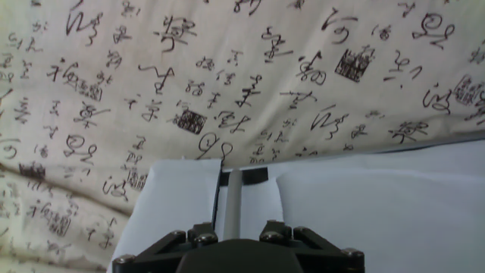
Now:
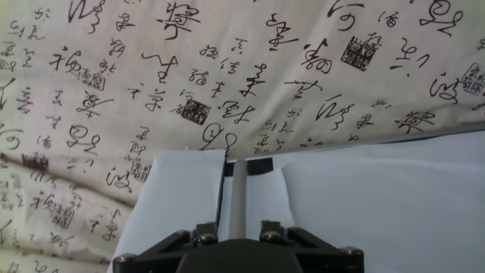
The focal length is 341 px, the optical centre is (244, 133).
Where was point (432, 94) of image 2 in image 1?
[425, 105]
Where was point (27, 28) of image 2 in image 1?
[25, 40]
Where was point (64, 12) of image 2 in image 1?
[62, 25]
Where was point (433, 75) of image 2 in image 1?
[426, 86]
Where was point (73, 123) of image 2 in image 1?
[70, 133]
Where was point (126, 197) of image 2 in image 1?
[123, 206]
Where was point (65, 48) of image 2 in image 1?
[62, 59]
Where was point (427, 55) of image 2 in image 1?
[420, 67]
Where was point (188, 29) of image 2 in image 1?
[184, 41]
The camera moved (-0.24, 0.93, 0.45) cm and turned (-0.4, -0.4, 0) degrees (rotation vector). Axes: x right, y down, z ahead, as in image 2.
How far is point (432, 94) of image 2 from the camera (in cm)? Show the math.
In image 1: (425, 105)
Lens distortion: small
With the camera's turn undone = (425, 105) rotated by (0.4, 0.4, 0) degrees = (428, 102)
Parallax in y = 102 - 94 = 8 px, too small to triangulate
Depth ≈ 39.9 cm
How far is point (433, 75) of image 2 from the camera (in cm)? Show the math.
In image 1: (426, 86)
Lens distortion: small
With the camera's turn undone = (426, 86) rotated by (0.4, 0.4, 0) degrees = (429, 83)
Parallax in y = 83 - 75 = 8 px, too small to triangulate
Depth ≈ 39.3 cm
